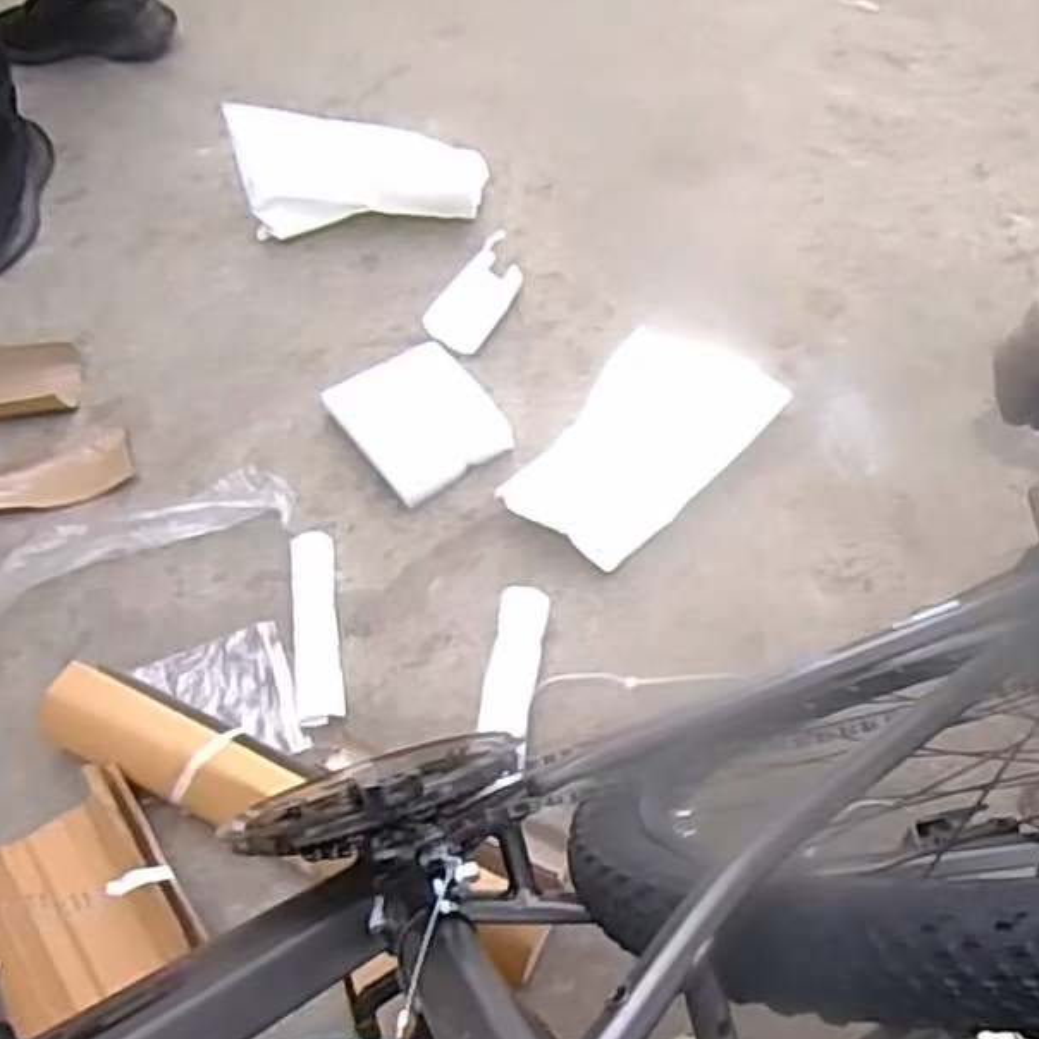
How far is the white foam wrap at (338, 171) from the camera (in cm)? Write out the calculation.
Opposite edges: (229, 143), (489, 181)
Actual size ~ 33.4 cm
Size in pixels = sqrt((489 - 229)**2 + (181 - 143)**2) = 263 px
Focal length ~ 1070 px
Distance = focal length * actual size / size in pixels = 1070 * 33.4 / 263 = 135.9 cm
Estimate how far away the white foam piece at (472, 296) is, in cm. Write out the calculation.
Opposite edges: (503, 232), (426, 335)
Actual size ~ 15.8 cm
Size in pixels = sqrt((503 - 426)**2 + (335 - 232)**2) = 129 px
Distance = focal length * actual size / size in pixels = 1070 * 15.8 / 129 = 131.1 cm
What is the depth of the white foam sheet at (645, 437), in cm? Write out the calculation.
Opposite edges: (733, 347), (549, 531)
Actual size ~ 29.3 cm
Size in pixels = sqrt((733 - 549)**2 + (531 - 347)**2) = 260 px
Distance = focal length * actual size / size in pixels = 1070 * 29.3 / 260 = 120.6 cm
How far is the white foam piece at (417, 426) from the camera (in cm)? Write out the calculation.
Opposite edges: (362, 456), (481, 386)
Actual size ~ 15.9 cm
Size in pixels = sqrt((481 - 362)**2 + (456 - 386)**2) = 138 px
Distance = focal length * actual size / size in pixels = 1070 * 15.9 / 138 = 123.3 cm
